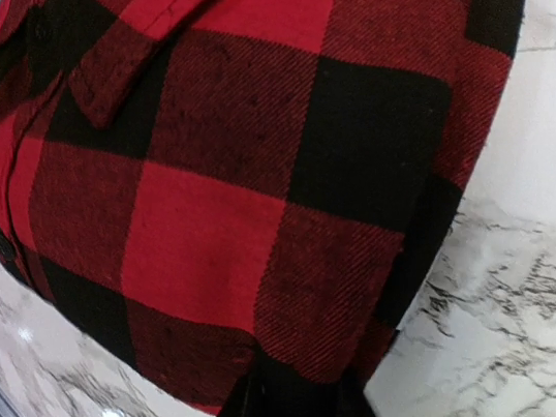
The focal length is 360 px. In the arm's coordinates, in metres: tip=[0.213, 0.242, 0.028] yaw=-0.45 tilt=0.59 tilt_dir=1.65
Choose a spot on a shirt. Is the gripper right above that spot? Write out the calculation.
Shirt: at (220, 156)
Going straight down, the gripper lands at: (287, 389)
Gap right in the picture ≈ -0.009 m
Gap up in the picture ≈ 0.063 m
Picture right, in the arm's axes = (cos(yaw), sin(yaw)) = (cos(-0.45), sin(-0.45)) = (0.900, -0.435)
Picture up, in the arm's axes = (-sin(yaw), cos(yaw)) = (0.435, 0.900)
Move = gap right × picture right + gap up × picture up = -0.009 × (0.900, -0.435) + 0.063 × (0.435, 0.900) = (0.019, 0.061) m
Goal = tip + move = (0.213, 0.242) + (0.019, 0.061) = (0.232, 0.303) m
Distance to move = √(0.019² + 0.061²) = 0.064 m
Lined up (within 0.02 m)? 0.064 ≥ 0.02, so no
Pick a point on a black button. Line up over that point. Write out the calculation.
Black button: at (1, 244)
Going straight down, the gripper lands at: (287, 389)
Gap right in the picture ≈ -0.101 m
Gap up in the picture ≈ 0.041 m
Picture right, in the arm's axes = (cos(yaw), sin(yaw)) = (cos(-0.45), sin(-0.45)) = (0.900, -0.435)
Picture up, in the arm's axes = (-sin(yaw), cos(yaw)) = (0.435, 0.900)
Move = gap right × picture right + gap up × picture up = -0.101 × (0.900, -0.435) + 0.041 × (0.435, 0.900) = (-0.073, 0.081) m
Goal = tip + move = (0.213, 0.242) + (-0.073, 0.081) = (0.140, 0.323) m
Distance to move = √((-0.073)² + 0.081²) = 0.109 m
Lined up already (within 0.02 m)? 0.109 ≥ 0.02, so no
